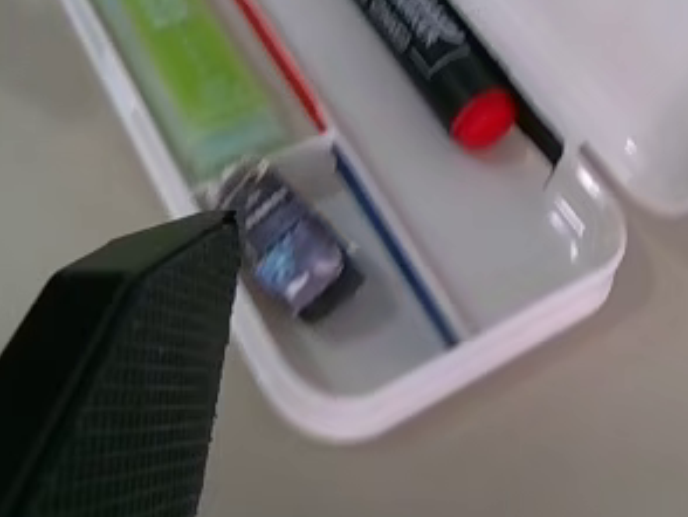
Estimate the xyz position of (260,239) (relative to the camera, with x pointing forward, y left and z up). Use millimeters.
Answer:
(194, 16, 4)

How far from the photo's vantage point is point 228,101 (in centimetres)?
21.4

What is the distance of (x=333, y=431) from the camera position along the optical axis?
0.610 ft

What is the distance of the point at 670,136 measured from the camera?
189 millimetres

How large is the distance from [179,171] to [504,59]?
0.081 metres

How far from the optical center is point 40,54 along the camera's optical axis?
0.792ft

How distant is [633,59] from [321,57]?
0.081 meters

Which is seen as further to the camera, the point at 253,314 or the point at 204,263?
the point at 253,314

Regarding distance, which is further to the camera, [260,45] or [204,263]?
[260,45]

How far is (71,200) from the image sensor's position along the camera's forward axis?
22.1cm

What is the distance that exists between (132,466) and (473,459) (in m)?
0.122

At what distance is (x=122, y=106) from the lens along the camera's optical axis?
222mm

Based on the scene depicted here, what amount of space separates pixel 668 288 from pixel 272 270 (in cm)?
8.9

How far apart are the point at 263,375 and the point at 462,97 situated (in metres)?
0.077

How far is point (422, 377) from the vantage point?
18.0cm

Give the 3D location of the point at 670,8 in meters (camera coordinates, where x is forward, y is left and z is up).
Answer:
(0.180, -0.067, 0.051)

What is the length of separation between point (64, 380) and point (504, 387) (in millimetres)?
138

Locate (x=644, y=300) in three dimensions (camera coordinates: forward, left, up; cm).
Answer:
(20.5, -6.8, -1.0)

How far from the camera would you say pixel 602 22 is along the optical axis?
19.9cm

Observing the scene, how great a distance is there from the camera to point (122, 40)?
0.739 feet

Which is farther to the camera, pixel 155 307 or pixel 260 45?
pixel 260 45
